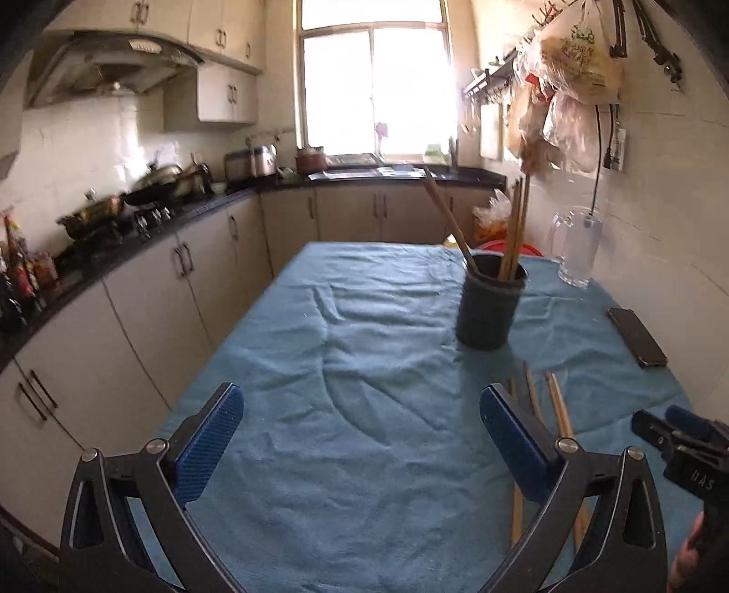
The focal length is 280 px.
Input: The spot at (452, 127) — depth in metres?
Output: The image puts the spot at (452, 127) at a depth of 1.63m.
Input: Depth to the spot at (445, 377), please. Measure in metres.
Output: The spot at (445, 377) has a depth from the camera of 0.30m.
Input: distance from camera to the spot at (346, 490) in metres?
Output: The distance from the camera to the spot at (346, 490) comes out to 0.19m.
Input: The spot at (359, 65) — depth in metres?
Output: By my estimate, the spot at (359, 65) is 1.55m from the camera.
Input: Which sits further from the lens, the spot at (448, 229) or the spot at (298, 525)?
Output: Given the spot at (298, 525) and the spot at (448, 229), the farther one from the lens is the spot at (448, 229).
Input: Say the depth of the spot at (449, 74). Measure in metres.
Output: The camera is separated from the spot at (449, 74) by 1.44m.
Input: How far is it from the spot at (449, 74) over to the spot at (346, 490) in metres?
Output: A string stretched from the spot at (449, 74) to the spot at (346, 490) would measure 2.29m.
